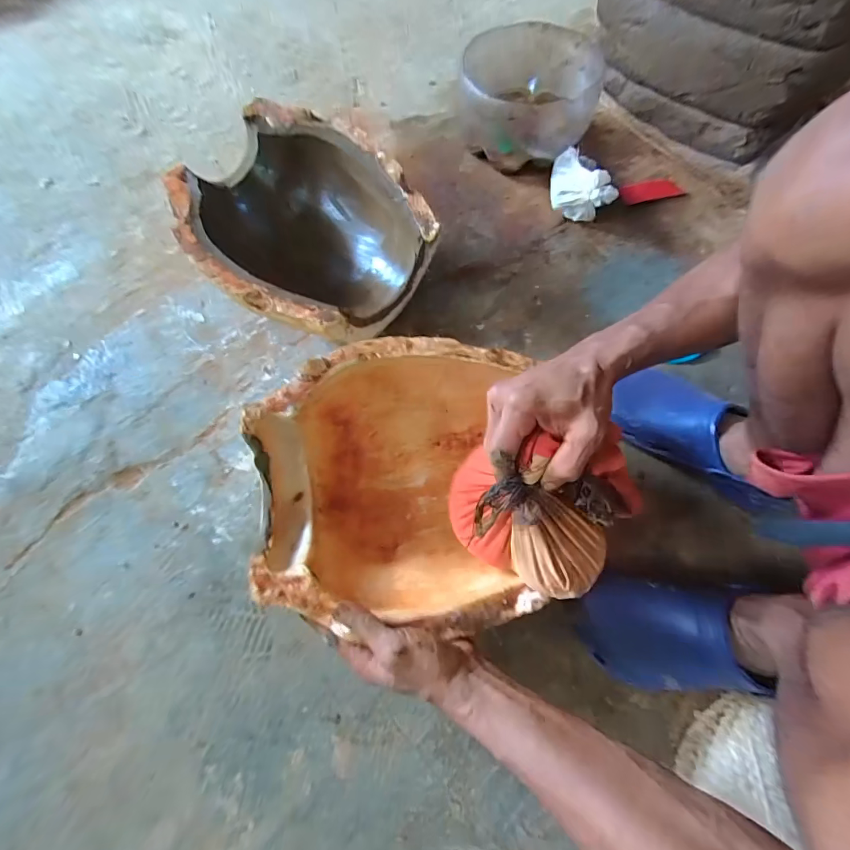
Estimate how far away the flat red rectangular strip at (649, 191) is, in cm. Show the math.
Endpoints: (620, 197), (680, 187)
True size ~ 11.4 cm
Size in pixels = sqrt((680 - 620)**2 + (197 - 187)**2) = 61 px
Focal length ~ 400 px
Distance = focal length * true size / size in pixels = 400 * 11.4 / 61 = 74.8 cm
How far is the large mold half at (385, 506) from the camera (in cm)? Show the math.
Endpoints: (253, 597), (546, 599)
True size ~ 32.6 cm
Size in pixels = sqrt((546 - 253)**2 + (599 - 597)**2) = 293 px
Distance = focal length * true size / size in pixels = 400 * 32.6 / 293 = 44.5 cm
